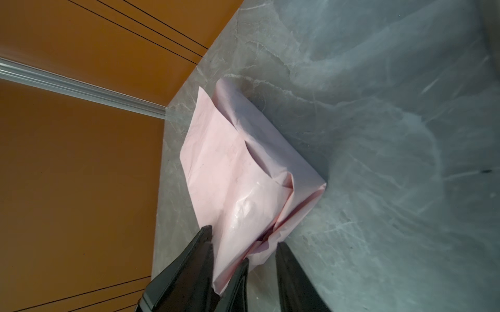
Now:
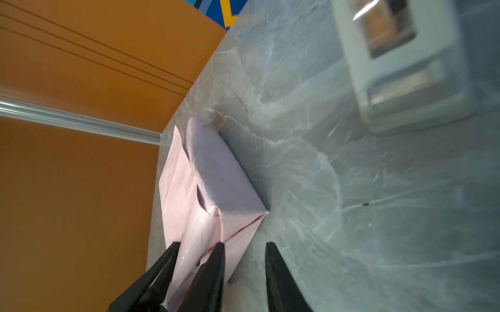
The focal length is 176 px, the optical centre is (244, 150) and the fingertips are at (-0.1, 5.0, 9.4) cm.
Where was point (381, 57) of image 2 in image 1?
out of view
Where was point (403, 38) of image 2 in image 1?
out of view
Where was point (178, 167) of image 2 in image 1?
[211, 133]
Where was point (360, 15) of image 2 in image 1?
out of view
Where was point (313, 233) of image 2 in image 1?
[395, 205]
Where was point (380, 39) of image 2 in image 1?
out of view
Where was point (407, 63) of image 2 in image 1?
out of view
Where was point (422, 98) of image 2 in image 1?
out of view
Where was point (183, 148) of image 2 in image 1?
[219, 111]
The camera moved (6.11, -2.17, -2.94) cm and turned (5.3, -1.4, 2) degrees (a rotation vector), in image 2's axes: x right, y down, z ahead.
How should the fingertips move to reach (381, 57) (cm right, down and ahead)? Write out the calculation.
Match in image 1: out of view, so can't triangulate
Estimated depth: about 11.1 cm
Right of the camera: about 8.6 cm
Down from the camera: about -5.6 cm
From the fingertips = (right, down, depth) - fingertips = (8.6, -5.6, 11.1) - (-0.1, 5.0, 9.4) = (8.7, -10.6, 1.7) cm
Between the fingers? no
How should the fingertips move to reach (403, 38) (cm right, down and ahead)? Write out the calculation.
Match in image 1: out of view, so can't triangulate
Estimated depth: about 10.2 cm
Right of the camera: about 9.3 cm
Down from the camera: about -6.2 cm
From the fingertips = (right, down, depth) - fingertips = (9.3, -6.2, 10.2) - (-0.1, 5.0, 9.4) = (9.4, -11.2, 0.8) cm
Between the fingers? no
